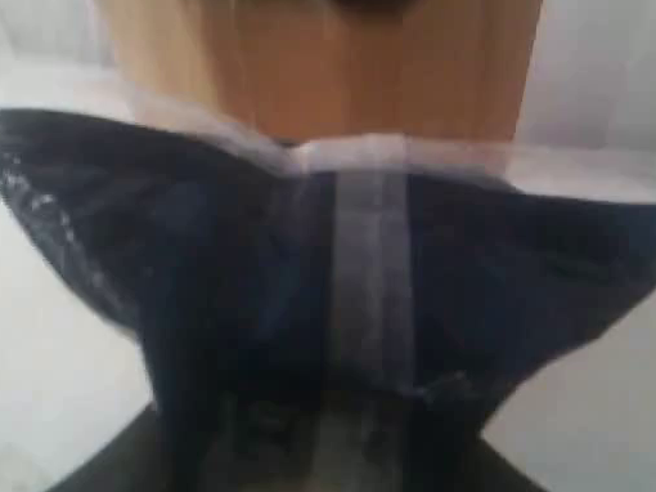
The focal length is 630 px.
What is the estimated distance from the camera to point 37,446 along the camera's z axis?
428mm

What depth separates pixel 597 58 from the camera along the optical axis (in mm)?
576

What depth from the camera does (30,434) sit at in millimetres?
434

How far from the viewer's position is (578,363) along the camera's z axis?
0.450m

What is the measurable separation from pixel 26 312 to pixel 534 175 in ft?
1.471

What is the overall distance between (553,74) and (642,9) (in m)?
0.088

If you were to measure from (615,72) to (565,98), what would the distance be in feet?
0.157

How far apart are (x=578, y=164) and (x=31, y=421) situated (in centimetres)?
49.6

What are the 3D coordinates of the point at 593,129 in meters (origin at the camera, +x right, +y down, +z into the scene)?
(0.252, -0.111, 0.620)

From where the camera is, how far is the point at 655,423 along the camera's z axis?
42.1 cm

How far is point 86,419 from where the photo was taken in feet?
1.436

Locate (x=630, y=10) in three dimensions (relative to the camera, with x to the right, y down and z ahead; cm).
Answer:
(25.0, -19.4, 54.0)

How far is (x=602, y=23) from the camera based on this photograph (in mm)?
555

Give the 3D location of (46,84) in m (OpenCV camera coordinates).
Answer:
(-0.339, -0.195, 0.752)

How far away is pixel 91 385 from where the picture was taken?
45.5 centimetres

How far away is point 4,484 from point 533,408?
0.351m

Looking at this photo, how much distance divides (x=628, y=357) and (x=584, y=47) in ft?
0.921

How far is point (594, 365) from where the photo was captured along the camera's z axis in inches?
17.66
